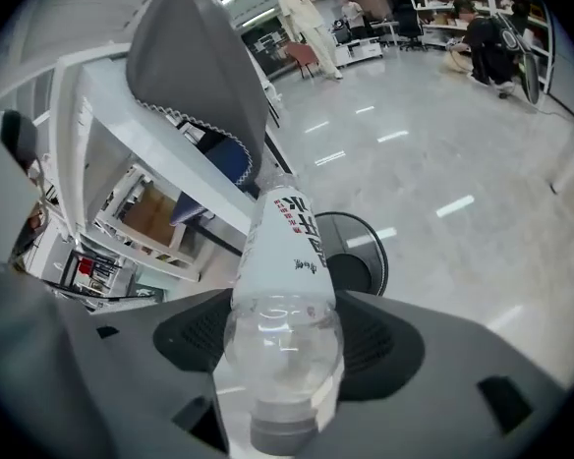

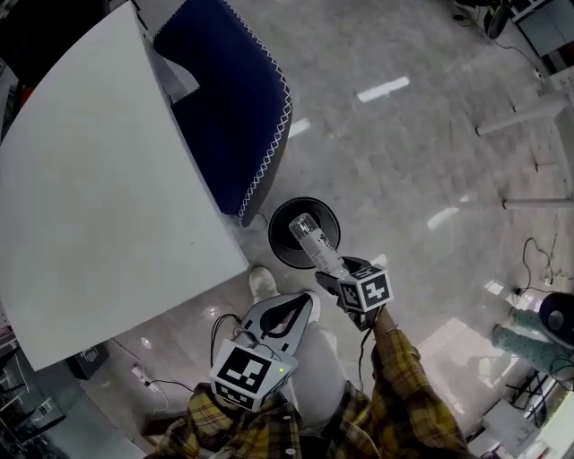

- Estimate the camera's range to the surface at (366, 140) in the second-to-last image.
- 763 millimeters.
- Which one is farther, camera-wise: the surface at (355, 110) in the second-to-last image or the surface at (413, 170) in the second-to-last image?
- The surface at (355, 110) in the second-to-last image.
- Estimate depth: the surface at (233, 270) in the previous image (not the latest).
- 779 millimeters.
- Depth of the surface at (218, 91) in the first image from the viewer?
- 153 millimeters.
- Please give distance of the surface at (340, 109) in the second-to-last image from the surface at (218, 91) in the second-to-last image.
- 1398 millimeters.
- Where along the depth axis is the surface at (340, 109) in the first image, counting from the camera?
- 1066 millimeters.
